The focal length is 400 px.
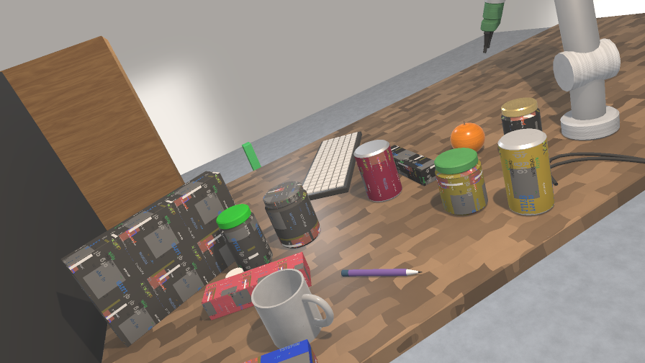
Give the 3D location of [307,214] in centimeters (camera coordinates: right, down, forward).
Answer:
(-2.9, 6.1, 75.5)

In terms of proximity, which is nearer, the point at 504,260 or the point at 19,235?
the point at 504,260

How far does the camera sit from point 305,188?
3.183 ft

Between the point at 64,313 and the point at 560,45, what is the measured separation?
5.102 feet

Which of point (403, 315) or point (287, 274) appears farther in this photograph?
point (287, 274)

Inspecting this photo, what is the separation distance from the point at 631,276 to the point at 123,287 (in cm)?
173.7

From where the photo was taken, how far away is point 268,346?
0.570 metres

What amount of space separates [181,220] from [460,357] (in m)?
1.203

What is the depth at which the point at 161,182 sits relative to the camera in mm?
2223

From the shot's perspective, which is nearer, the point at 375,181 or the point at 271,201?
the point at 271,201

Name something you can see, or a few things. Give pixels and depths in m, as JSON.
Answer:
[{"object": "can", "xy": [527, 171], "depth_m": 0.591}, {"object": "jar", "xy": [291, 214], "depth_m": 0.739}]

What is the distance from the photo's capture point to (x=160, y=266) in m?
0.706

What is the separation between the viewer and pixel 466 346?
4.911 ft

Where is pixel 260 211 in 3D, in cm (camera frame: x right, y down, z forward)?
(-15.0, 7.3, 98.1)

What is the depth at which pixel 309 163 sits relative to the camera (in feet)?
3.801

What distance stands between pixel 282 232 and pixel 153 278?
0.237m

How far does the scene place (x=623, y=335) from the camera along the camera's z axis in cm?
133.5

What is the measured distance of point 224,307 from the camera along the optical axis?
65.8 cm
